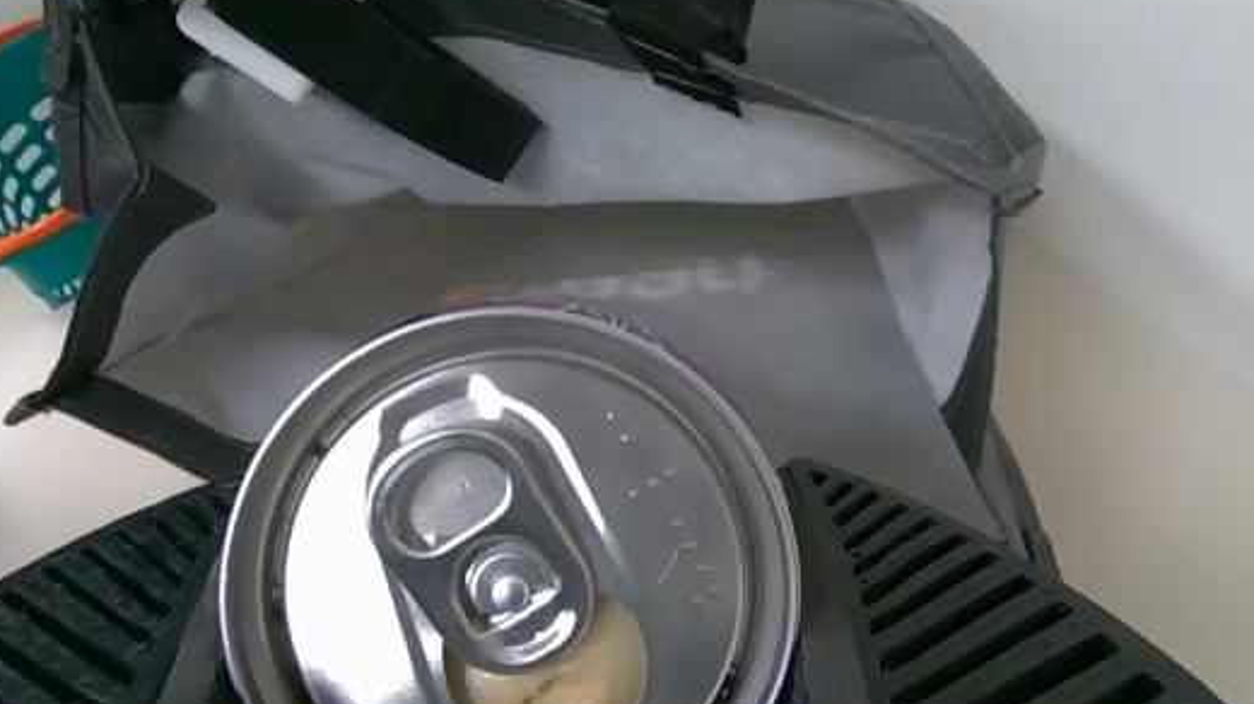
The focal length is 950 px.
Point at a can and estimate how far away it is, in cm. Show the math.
Location: (512, 567)
Edges: (220, 591), (797, 591)
Size in the image = 797 - 220 = 577 px
True size ≈ 5.5 cm
Depth = focal length × true size / size in the image = 950 × 5.5 / 577 = 9.1 cm
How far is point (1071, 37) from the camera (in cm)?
42.7
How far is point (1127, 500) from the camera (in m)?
0.412
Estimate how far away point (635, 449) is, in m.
0.092
